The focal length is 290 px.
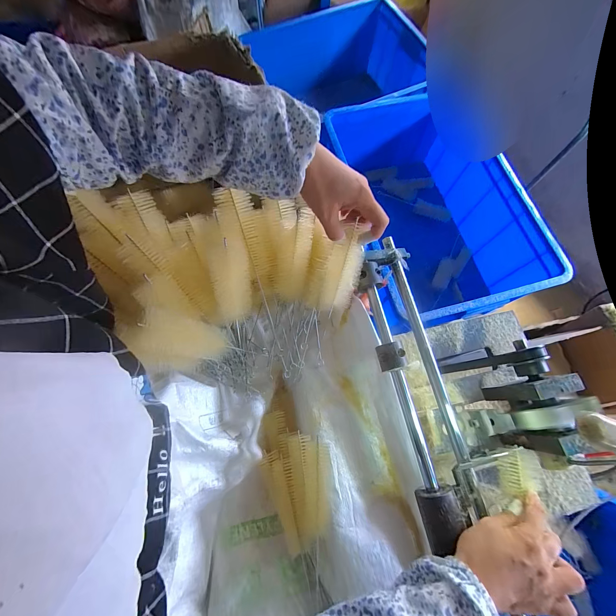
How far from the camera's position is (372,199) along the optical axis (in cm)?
29.7

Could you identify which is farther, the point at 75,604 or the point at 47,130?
the point at 47,130

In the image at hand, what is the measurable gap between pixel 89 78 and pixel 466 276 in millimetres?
917

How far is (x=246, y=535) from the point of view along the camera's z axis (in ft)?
1.392

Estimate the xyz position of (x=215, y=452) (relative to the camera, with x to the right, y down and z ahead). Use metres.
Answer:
(-0.115, 0.180, 0.360)

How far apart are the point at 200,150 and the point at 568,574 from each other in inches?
21.25

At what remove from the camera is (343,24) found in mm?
980

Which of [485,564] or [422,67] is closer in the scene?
[485,564]

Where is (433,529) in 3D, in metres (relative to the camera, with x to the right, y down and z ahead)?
(0.139, 0.245, 0.319)

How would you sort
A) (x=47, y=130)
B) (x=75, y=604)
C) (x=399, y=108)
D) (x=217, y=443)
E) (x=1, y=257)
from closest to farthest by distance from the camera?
(x=75, y=604), (x=1, y=257), (x=47, y=130), (x=217, y=443), (x=399, y=108)

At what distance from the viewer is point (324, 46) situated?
1037mm

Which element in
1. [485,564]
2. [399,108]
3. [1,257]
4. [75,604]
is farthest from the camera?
[399,108]

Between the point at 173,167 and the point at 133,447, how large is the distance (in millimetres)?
245

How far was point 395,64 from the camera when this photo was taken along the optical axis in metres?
1.102

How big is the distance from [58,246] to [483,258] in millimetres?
964

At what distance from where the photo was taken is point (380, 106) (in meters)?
0.825

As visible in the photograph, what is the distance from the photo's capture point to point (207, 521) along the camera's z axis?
1.269 ft

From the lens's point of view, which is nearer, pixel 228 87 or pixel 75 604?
pixel 75 604

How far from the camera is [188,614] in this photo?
0.335 meters

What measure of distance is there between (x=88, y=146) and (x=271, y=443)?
1.404ft

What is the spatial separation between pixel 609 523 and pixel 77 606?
1339 millimetres

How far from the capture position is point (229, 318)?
1.208 feet

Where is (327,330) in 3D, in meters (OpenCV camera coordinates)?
(0.032, 0.038, 0.485)
